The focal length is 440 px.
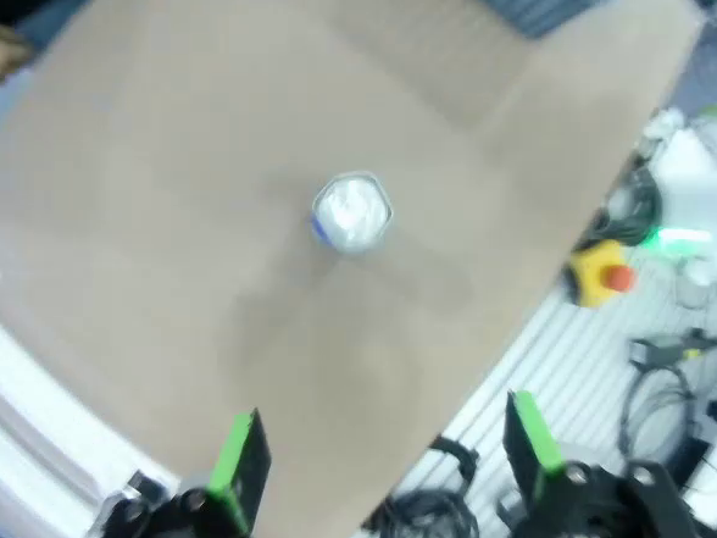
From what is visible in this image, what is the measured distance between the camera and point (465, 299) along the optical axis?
0.439m

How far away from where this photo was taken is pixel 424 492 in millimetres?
584

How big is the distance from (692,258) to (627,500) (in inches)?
27.81

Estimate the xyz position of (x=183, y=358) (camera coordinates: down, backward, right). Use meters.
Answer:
(0.086, -0.403, -0.171)

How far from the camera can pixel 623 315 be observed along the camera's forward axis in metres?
0.619

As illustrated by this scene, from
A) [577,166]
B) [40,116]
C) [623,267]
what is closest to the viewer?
[40,116]

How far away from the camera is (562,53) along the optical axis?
1.423 feet

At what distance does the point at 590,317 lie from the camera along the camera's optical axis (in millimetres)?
611

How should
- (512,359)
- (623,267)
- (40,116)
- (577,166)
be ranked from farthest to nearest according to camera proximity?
1. (512,359)
2. (623,267)
3. (577,166)
4. (40,116)

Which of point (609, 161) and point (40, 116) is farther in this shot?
point (609, 161)

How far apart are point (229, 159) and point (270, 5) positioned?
166 mm

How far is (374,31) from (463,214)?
0.682ft

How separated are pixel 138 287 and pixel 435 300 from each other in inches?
11.54

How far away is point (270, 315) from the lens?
0.413 meters

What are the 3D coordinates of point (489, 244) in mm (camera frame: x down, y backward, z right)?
(-25, -438, 133)

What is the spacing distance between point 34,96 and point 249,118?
25.2 centimetres

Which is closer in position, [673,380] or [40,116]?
[40,116]

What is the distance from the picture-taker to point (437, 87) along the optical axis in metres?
0.418

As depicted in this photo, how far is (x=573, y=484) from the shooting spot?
0.284 feet

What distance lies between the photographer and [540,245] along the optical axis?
1.465 feet

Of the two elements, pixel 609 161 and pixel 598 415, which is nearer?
pixel 609 161

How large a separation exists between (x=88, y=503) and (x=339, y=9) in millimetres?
603

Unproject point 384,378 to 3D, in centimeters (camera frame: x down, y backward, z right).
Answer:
(10.9, -43.2, 2.6)
